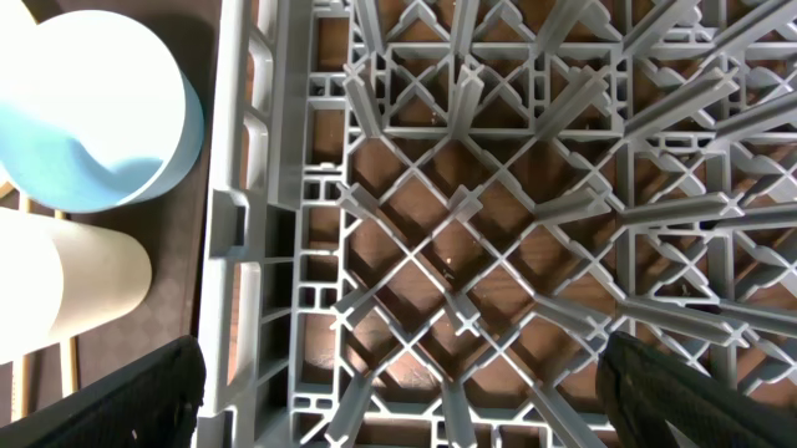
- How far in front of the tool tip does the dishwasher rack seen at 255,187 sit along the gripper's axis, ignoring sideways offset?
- Roughly 0.122 m.
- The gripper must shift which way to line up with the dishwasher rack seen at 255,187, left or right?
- Left.
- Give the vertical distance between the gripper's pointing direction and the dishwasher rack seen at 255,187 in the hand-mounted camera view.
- Up by 0.002 m.
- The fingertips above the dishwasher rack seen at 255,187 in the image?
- No.
